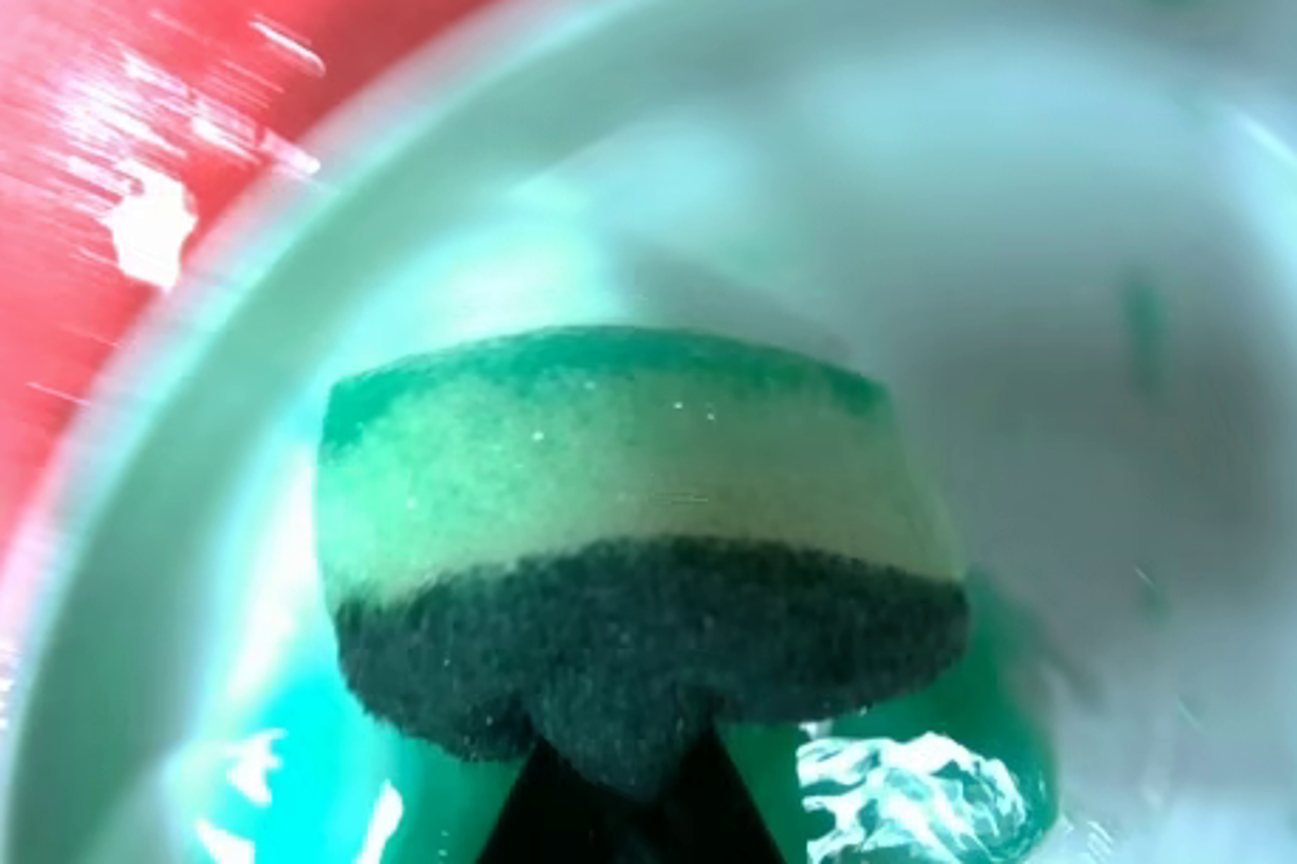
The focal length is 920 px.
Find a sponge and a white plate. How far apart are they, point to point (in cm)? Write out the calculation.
Sponge: pixel (638, 550), depth ≈ 8.3 cm
White plate: pixel (1083, 168), depth ≈ 9.4 cm
Gap in the image plane ≈ 5.9 cm
Depth gap = 9.4 − 8.3 = 1.1 cm
Distance = √(gap in the image plane² + depth gap²) = √(5.9² + 1.1²) = 6.0 cm
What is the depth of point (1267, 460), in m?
0.108
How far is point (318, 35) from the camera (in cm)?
8.3
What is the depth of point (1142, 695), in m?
0.115
